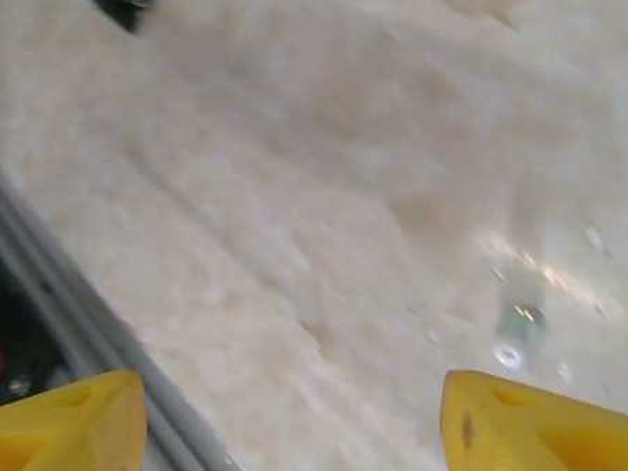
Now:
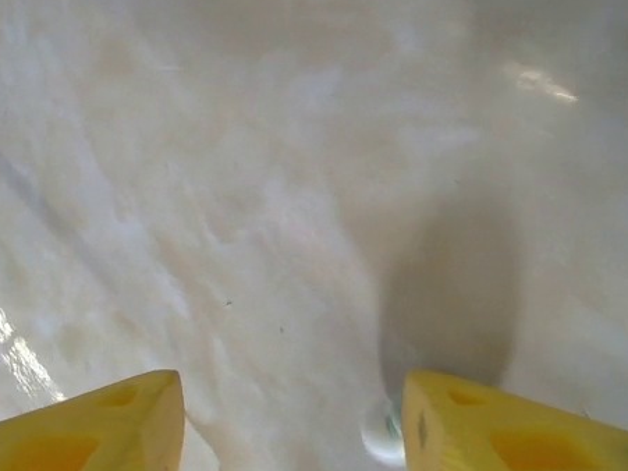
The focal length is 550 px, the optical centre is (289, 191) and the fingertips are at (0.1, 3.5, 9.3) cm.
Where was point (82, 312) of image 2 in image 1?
[242, 282]
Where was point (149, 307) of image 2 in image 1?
[286, 270]
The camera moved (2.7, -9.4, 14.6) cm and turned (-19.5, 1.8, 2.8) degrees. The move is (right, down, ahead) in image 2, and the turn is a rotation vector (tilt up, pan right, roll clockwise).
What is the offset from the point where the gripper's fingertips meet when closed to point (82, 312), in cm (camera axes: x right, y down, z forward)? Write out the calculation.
In image 1: (242, 282)
Lens distortion: small
Without the rotation = (242, 282) rotated by (19.5, -1.8, -2.8) degrees = (224, 96)
Parallax in y = 96 − 312 = -216 px
Pixels from centre = 96 − 191 = -95 px
Depth = (focal length × move down − pixels from centre × move ahead) ÷ parallax = (550 × (-9.4) − (-95) × 14.6) ÷ (-216) = (-5170 − (-1387)) ÷ (-216) = -3783 ÷ (-216) = 17.5 cm
Right of the camera = (x − centre x) × depth ÷ focal length = (82 − 289) × 17.5 ÷ 550 = -6.6 cm
Down from the camera = (y − centre y) × depth ÷ focal length = (312 − 191) × 17.5 ÷ 550 = 3.9 cm
Offset = (right, down, depth) − fingertips = (-6.6, 3.9, 17.5) − (0.1, 3.5, 9.3) = (-6.7, 0.4, 8.2) cm
Would closing now pinch that exact spot? no
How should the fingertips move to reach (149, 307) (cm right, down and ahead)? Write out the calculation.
In image 1: (286, 270)
Lens distortion: small
Without the rotation = (286, 270) rotated by (19.5, -1.8, -2.8) degrees = (268, 81)
Parallax in y = 81 − 307 = -226 px
Pixels from centre = 81 − 191 = -110 px
Depth = (focal length × move down − pixels from centre × move ahead) ÷ parallax = (550 × (-9.4) − (-110) × 14.6) ÷ (-226) = (-5170 − (-1606)) ÷ (-226) = -3564 ÷ (-226) = 15.8 cm
Right of the camera = (x − centre x) × depth ÷ focal length = (149 − 289) × 15.8 ÷ 550 = -4.0 cm
Down from the camera = (y − centre y) × depth ÷ focal length = (307 − 191) × 15.8 ÷ 550 = 3.3 cm
Offset = (right, down, depth) − fingertips = (-4.0, 3.3, 15.8) − (0.1, 3.5, 9.3) = (-4.1, -0.2, 6.5) cm
Would closing now pinch that exact spot? no
